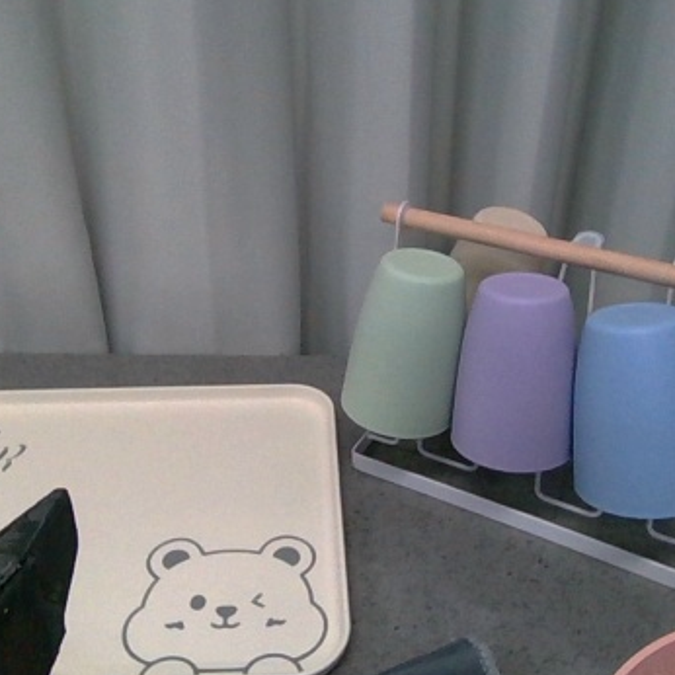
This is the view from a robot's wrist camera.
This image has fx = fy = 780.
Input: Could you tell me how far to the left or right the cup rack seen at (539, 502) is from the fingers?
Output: Probably 13.7 cm to the right.
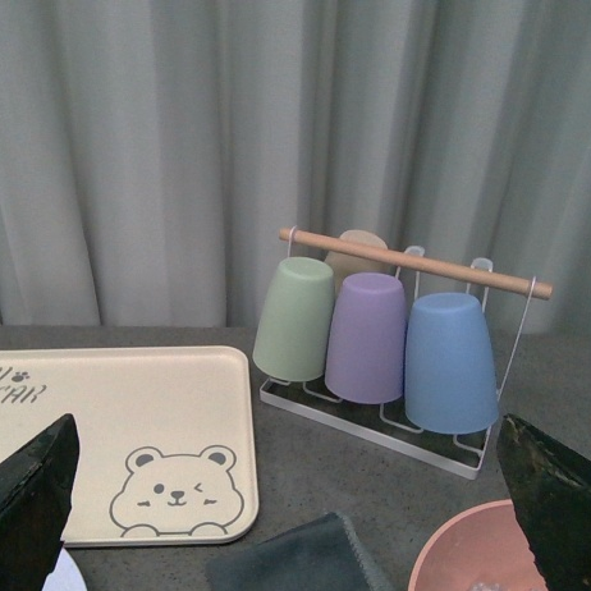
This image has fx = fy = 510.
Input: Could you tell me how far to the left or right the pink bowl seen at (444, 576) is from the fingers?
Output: Probably 12.1 cm to the right.
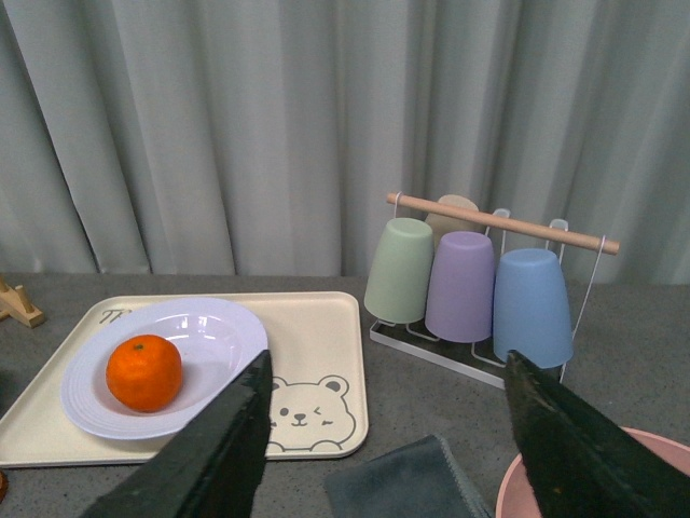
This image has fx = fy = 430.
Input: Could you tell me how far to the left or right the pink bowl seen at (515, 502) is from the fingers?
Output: Probably 11.1 cm to the right.
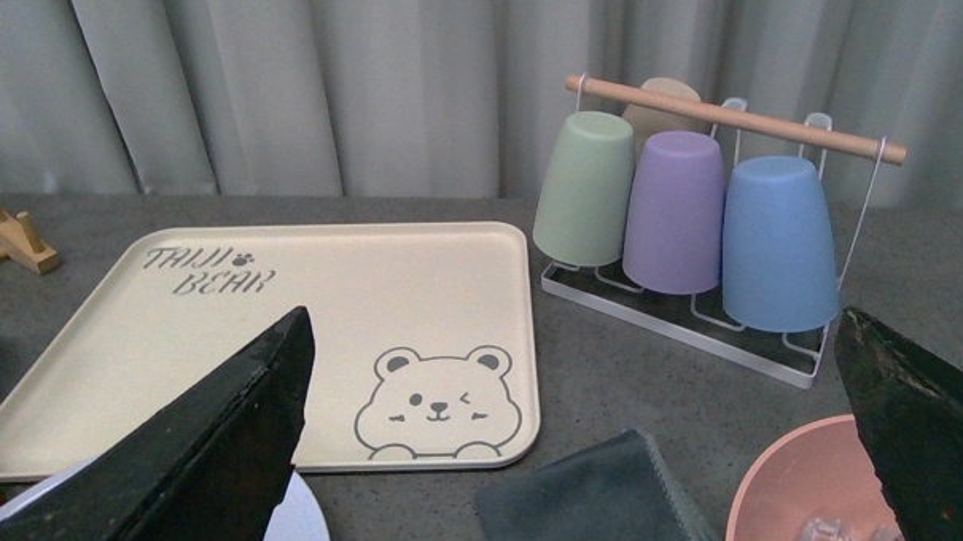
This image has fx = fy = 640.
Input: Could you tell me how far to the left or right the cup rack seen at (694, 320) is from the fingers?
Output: Probably 13.9 cm to the right.
